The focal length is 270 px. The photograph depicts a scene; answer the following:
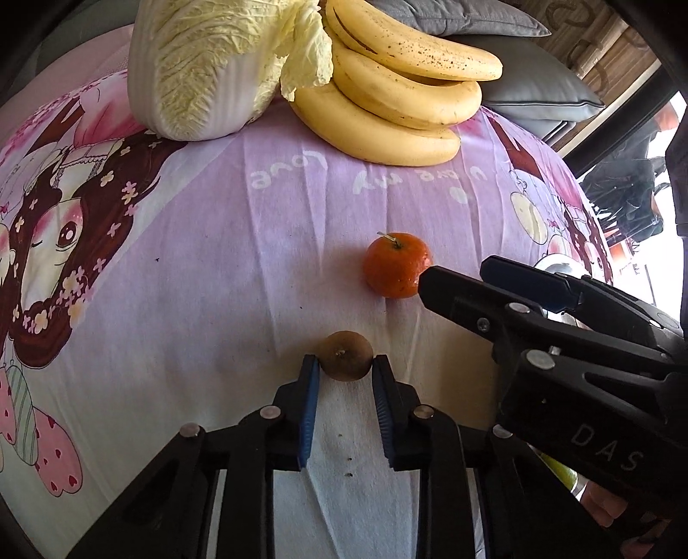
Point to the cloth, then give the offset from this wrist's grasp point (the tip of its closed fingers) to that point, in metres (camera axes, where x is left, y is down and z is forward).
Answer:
(223, 275), offset (0.061, -0.045, -0.006)

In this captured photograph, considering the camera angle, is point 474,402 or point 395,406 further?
point 474,402

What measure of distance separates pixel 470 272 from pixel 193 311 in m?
0.172

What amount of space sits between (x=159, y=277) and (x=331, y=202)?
10.9 centimetres

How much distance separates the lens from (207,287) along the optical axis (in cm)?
12.1

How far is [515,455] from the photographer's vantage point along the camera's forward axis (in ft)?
0.172

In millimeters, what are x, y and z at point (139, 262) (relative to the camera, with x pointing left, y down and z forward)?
(112, -19, 113)

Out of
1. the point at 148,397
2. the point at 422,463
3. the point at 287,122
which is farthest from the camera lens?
the point at 287,122

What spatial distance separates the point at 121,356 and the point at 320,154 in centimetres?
17.6

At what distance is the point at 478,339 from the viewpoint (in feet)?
0.507

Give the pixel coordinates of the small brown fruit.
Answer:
(347, 355)

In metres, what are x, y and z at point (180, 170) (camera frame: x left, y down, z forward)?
(0.106, -0.082, 0.134)

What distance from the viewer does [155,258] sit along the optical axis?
0.117m

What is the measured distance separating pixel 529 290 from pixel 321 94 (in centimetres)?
16.9

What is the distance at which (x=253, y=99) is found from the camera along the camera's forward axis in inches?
4.73

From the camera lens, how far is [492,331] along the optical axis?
2.83 inches

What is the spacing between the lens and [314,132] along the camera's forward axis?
0.167 metres

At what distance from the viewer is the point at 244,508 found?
4.1 cm

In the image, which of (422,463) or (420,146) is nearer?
(422,463)
